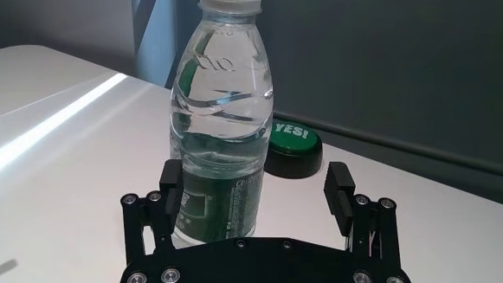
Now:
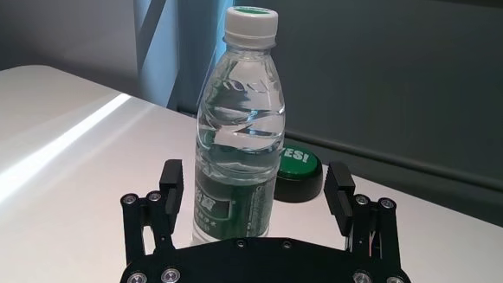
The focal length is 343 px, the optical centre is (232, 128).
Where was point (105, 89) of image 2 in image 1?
[100, 69]
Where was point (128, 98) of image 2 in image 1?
[124, 77]
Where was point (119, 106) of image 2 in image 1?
[114, 86]
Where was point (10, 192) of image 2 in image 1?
[5, 166]
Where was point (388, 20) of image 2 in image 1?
[388, 2]
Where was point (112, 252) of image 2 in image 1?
[108, 224]
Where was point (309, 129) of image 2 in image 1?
[307, 114]
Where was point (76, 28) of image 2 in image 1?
[71, 6]
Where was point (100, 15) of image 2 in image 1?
out of view
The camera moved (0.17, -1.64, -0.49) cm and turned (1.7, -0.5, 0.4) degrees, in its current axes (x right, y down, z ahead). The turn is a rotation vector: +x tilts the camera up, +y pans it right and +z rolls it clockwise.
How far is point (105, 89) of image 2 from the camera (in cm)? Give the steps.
Match in image 1: (100, 69)
Lens distortion: small
Corrected for the turn = (100, 69) rotated by (-1.7, 0.5, -0.4) degrees = (104, 81)
Shift in y = 81 − 89 = -8 px, too small to triangulate
Depth ≈ 64.3 cm
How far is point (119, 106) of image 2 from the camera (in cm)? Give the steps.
Match in image 1: (114, 86)
Lens distortion: small
Corrected for the turn = (114, 86) rotated by (-1.7, 0.5, -0.4) degrees = (117, 97)
Shift in y = 97 − 106 = -9 px, too small to triangulate
Depth ≈ 58.5 cm
